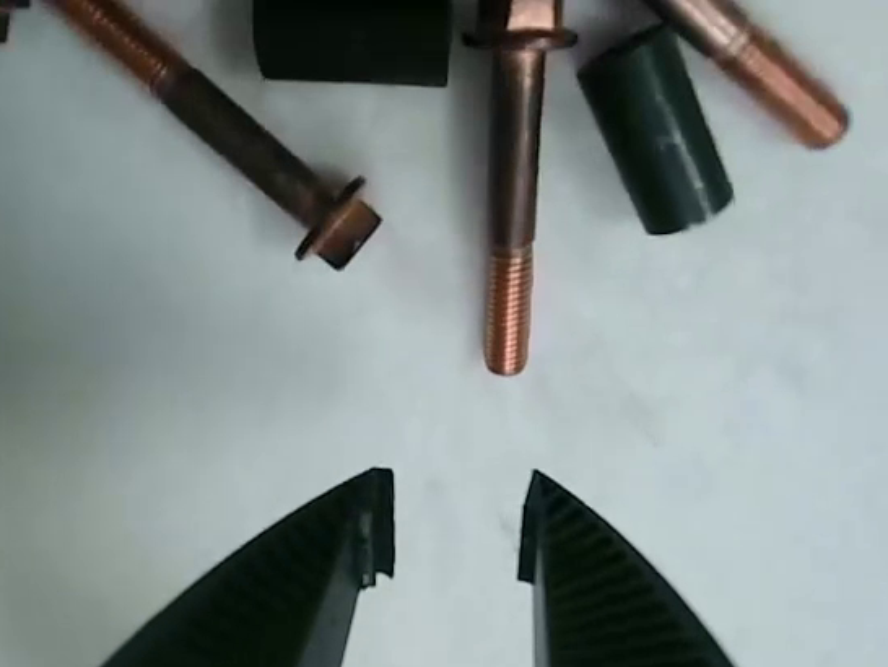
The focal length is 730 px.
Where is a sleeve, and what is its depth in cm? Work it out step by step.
Pixel: (654, 132)
Edge pixels: (621, 43), (694, 224)
Size in the image = √((694 - 621)² + (224 - 43)²) = 195 px
Real size ≈ 3.6 cm
Depth = focal length · real size / size in the image = 730 · 3.6 / 195 = 13.5 cm
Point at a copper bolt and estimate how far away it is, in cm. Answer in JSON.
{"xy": [513, 196], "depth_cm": 14.2}
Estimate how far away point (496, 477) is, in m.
0.181
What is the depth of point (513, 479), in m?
0.181
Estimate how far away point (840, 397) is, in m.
0.169
